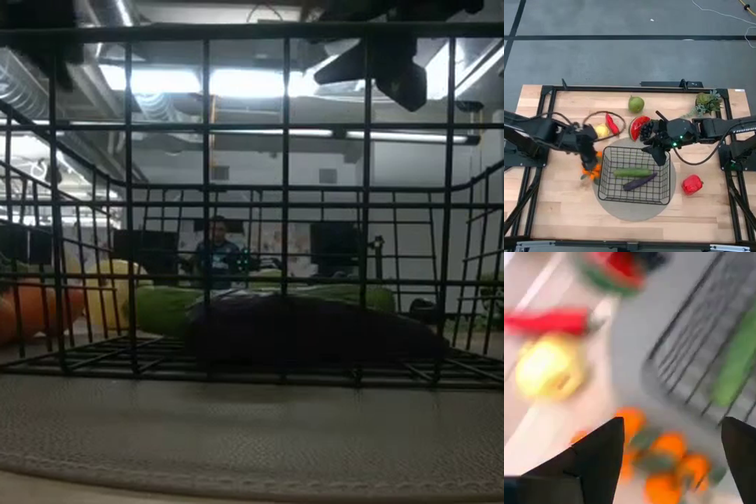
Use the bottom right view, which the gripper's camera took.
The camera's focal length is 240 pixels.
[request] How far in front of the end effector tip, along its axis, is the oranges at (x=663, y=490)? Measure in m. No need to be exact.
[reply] Approx. 0.11 m
